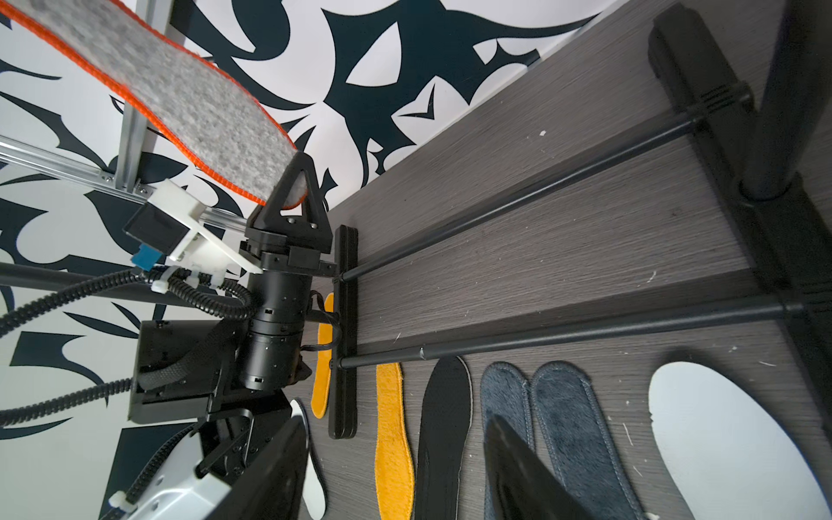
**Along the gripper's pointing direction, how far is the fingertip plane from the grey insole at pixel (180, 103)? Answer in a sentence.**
That'd be 18.1 cm.

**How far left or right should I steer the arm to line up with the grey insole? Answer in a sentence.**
That's 16.7 cm to the left.

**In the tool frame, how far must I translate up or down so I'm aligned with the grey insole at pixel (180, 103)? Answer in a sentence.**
Move 9.0 cm up.

